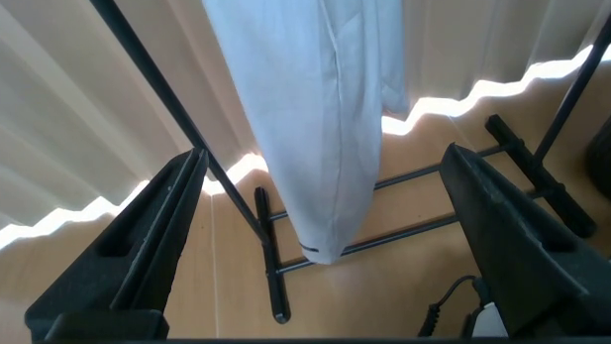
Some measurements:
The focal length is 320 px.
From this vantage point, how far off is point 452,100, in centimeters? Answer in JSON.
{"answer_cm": 105.4}
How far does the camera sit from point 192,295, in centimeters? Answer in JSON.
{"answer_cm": 88.4}
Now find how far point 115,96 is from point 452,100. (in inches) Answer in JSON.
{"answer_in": 38.9}
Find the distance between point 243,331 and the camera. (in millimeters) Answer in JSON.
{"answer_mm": 793}
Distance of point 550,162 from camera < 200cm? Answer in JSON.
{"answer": true}
